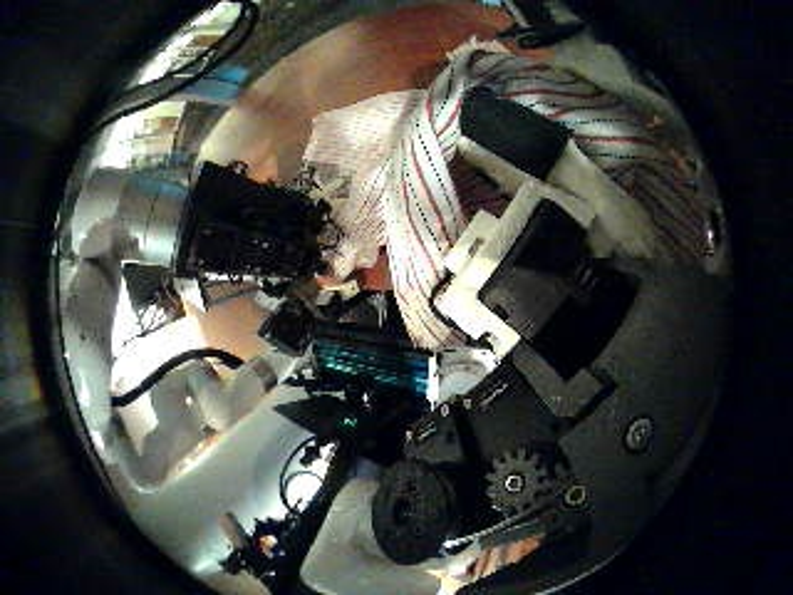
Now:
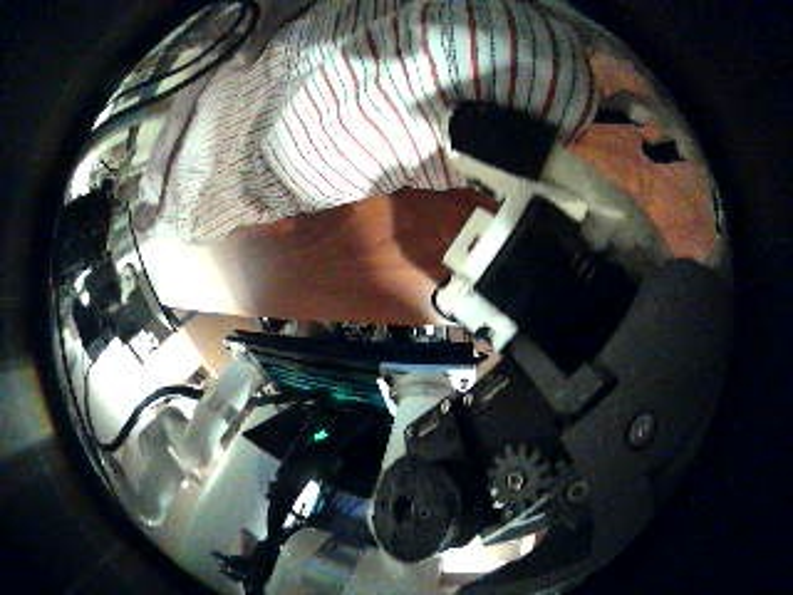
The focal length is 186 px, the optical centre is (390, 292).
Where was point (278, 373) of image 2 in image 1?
[328, 354]
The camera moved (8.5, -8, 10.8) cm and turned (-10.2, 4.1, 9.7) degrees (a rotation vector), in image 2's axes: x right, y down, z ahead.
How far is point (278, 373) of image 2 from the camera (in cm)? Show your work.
In image 1: (328, 354)
Lens distortion: too large to triangulate
Depth ≈ 37.7 cm
